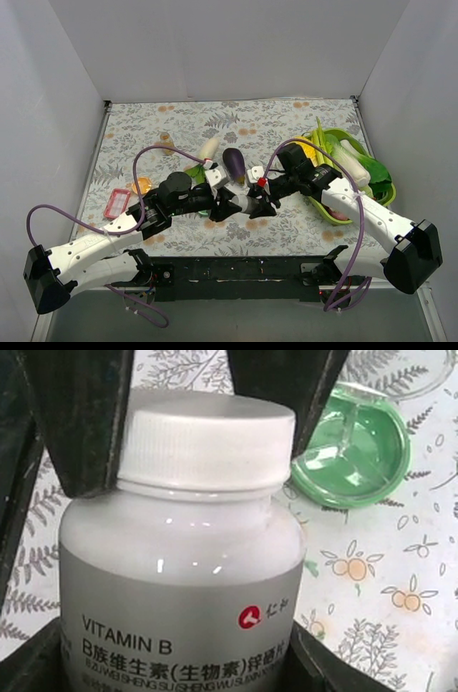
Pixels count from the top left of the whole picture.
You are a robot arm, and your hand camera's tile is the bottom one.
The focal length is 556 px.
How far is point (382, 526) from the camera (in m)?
0.327
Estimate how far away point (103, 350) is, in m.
0.078
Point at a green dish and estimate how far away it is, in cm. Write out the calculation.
Position in the image: (352, 453)
Edge pixels: (327, 509), (387, 400)
Size in pixels = √((387 − 327)² + (509 − 400)²) = 124 px
True size ≈ 7.7 cm
Distance = focal length × true size / size in pixels = 556 × 7.7 / 124 = 34.5 cm
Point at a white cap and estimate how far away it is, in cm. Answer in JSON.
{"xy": [206, 446], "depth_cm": 9.0}
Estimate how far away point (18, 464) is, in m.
0.336
